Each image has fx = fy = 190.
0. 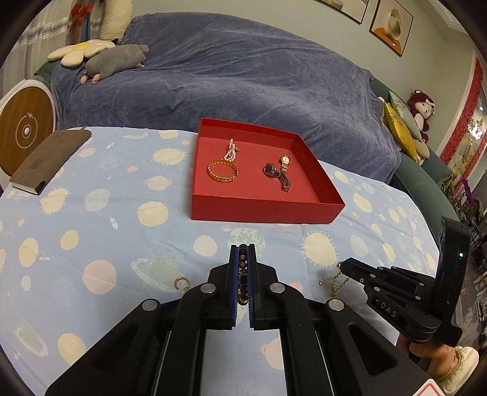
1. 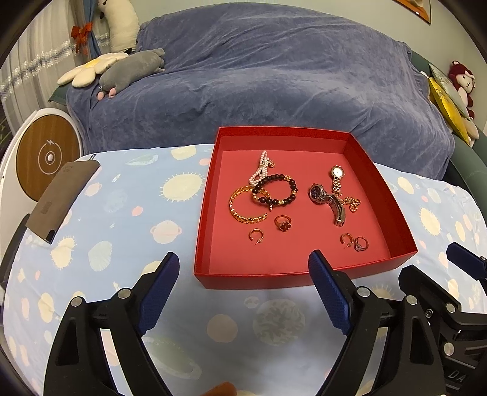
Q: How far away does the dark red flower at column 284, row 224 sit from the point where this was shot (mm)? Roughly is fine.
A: 221 millimeters
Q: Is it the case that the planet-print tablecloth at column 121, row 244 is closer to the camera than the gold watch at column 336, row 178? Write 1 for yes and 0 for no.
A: 1
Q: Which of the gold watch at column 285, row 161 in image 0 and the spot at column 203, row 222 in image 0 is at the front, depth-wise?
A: the spot at column 203, row 222 in image 0
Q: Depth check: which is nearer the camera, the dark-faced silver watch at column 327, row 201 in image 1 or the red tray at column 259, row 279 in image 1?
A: the red tray
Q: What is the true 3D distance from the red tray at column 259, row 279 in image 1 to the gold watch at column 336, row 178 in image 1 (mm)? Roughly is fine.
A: 210 millimeters
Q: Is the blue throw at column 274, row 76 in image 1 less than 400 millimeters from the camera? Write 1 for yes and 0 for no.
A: 0
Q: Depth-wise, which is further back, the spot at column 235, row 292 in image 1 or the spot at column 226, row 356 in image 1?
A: the spot at column 235, row 292 in image 1
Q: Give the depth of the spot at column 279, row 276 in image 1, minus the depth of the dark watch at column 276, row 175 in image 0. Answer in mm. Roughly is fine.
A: -223 millimeters
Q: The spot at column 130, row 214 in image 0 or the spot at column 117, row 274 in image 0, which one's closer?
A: the spot at column 117, row 274 in image 0
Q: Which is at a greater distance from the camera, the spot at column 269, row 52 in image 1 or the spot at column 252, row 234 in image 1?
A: the spot at column 269, row 52 in image 1
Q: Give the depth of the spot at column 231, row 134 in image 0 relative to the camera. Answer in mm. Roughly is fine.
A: 413 millimeters
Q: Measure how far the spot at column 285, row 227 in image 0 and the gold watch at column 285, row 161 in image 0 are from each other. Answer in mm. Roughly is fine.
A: 173 millimeters
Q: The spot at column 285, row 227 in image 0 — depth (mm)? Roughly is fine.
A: 286 millimeters
